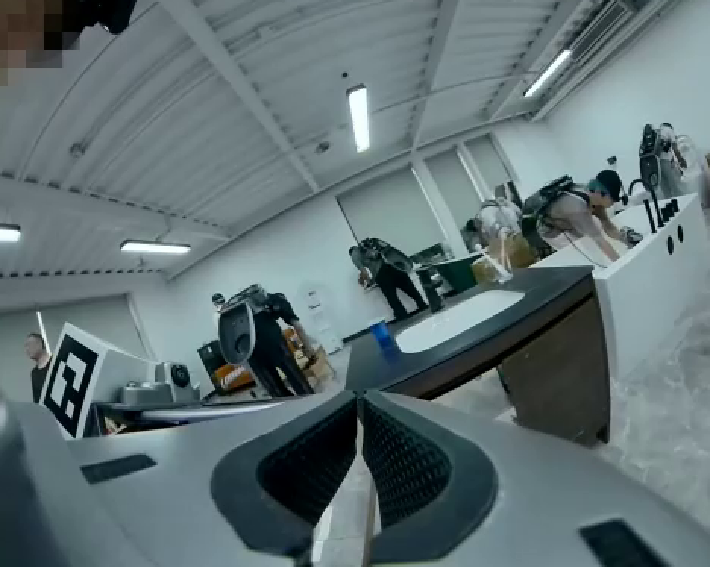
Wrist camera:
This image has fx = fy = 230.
(1) Which is nearer in depth, the point at <413, 158> or the blue cup? Use a full sentence. If it isn't there, say "none".
Solution: Of the blue cup and the point at <413, 158>, the one nearer the lens is the blue cup.
(2) What's the camera's distance to the point at <446, 159>? Use a full sentence.
Solution: From where the picture was taken, the point at <446, 159> is about 13.0 feet away.
